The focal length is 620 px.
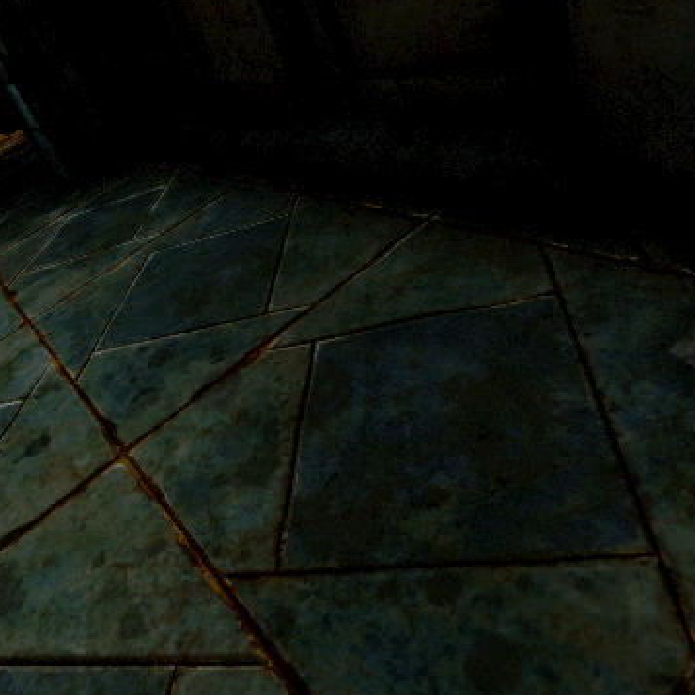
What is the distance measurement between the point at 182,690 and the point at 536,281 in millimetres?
960

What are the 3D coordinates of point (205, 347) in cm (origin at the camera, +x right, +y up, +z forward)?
(-36, 1, 151)

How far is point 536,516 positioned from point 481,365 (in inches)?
12.6

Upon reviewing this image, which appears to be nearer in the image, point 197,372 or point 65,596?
point 65,596

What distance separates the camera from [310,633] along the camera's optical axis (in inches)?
35.7

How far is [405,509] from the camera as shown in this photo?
3.33 feet

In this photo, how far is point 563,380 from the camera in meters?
1.12

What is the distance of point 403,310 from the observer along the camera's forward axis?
4.55 feet

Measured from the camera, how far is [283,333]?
1.46 metres

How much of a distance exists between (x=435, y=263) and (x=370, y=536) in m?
0.71

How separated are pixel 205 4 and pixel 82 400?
1680 millimetres

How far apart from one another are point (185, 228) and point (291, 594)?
150 cm

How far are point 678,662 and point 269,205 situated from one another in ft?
5.33

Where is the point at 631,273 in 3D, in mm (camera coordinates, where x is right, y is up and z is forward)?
(515, 150, 1263)

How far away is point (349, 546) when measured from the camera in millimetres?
992

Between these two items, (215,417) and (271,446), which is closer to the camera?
(271,446)

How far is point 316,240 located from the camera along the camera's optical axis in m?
1.76

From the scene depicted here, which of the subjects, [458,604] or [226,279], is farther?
[226,279]

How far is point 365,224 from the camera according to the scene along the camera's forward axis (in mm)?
1734

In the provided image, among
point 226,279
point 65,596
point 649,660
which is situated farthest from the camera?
point 226,279

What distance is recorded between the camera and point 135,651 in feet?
3.13

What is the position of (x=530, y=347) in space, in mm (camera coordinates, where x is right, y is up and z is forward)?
(313, 10, 1195)

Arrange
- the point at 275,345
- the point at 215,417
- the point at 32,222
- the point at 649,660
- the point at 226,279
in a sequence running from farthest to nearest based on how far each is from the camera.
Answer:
the point at 32,222
the point at 226,279
the point at 275,345
the point at 215,417
the point at 649,660
